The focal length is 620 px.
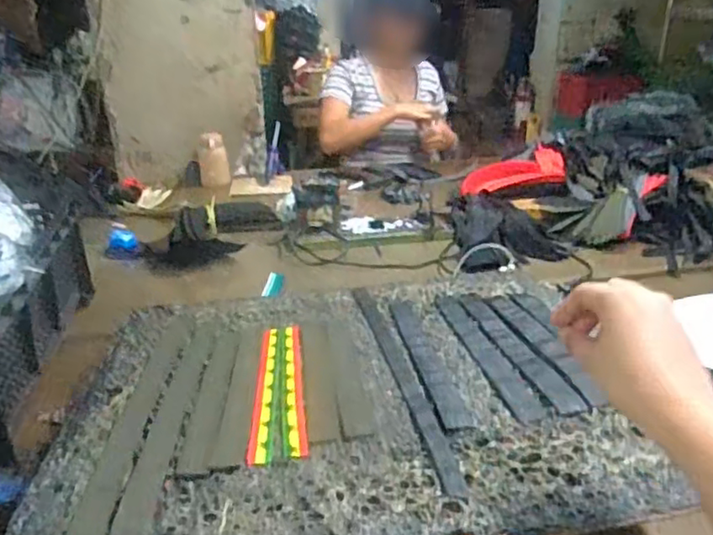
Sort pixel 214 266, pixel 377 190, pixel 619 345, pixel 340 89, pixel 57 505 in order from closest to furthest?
pixel 619 345 < pixel 57 505 < pixel 214 266 < pixel 377 190 < pixel 340 89

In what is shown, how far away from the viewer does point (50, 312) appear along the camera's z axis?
3.011ft

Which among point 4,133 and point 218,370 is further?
point 4,133

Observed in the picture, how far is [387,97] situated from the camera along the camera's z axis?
2.048m

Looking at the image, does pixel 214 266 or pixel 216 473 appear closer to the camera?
pixel 216 473

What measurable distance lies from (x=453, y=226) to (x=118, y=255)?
2.380ft

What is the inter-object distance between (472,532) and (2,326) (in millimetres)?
569

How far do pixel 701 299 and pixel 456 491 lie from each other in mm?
686

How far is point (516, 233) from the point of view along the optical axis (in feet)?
4.219

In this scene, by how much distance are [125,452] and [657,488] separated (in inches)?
16.73

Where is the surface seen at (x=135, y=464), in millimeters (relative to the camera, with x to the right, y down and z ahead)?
(-184, 164, 520)

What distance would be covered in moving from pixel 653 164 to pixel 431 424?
1.021 meters

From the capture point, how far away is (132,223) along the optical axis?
164.2cm

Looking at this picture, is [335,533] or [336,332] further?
[336,332]

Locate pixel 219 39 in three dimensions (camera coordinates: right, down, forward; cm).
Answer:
(-38.6, -64.0, 174.8)

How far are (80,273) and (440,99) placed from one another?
1466 mm

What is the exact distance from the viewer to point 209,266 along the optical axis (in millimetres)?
1297

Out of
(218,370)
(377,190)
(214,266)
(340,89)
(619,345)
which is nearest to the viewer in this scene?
(619,345)

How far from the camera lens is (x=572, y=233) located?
1.269 metres

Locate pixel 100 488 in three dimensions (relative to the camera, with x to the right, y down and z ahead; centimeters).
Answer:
(-20.4, 17.6, 49.8)

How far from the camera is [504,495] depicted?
451mm

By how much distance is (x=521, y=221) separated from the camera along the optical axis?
129.1 cm

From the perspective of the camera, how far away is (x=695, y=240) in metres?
1.251
